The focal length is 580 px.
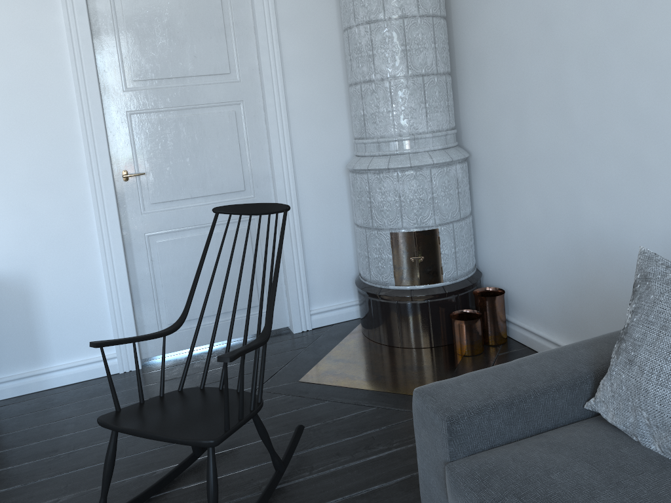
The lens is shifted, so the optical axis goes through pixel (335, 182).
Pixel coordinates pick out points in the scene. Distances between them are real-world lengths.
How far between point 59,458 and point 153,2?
2.38 m

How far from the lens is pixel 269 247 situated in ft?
12.0

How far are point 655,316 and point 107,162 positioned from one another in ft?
9.04

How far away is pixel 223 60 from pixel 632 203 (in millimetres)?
2343

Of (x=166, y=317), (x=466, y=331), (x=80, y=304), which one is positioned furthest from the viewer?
(x=166, y=317)

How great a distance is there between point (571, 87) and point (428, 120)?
0.82 metres

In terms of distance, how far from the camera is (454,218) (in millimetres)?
3227

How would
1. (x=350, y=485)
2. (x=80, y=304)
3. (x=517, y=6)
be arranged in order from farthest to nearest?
(x=80, y=304) > (x=517, y=6) > (x=350, y=485)

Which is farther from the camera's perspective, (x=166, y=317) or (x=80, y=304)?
(x=166, y=317)

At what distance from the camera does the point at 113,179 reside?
10.9 ft

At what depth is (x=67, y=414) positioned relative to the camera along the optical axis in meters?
2.89

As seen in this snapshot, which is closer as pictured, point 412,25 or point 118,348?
point 412,25

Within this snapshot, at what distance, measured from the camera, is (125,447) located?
252 centimetres

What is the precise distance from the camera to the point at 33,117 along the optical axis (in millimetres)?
3112

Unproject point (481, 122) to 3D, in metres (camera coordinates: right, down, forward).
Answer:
(0.83, -0.34, 3.25)

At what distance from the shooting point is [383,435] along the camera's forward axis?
240 cm

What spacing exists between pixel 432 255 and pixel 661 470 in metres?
1.82

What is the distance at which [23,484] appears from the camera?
2332mm

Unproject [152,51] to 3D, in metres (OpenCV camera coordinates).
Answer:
(-1.06, -0.76, 3.33)

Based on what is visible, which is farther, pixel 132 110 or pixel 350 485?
pixel 132 110

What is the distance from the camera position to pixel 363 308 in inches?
136

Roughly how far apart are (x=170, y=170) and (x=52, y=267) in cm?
83

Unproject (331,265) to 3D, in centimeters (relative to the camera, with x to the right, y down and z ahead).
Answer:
(-3, 54, 374)
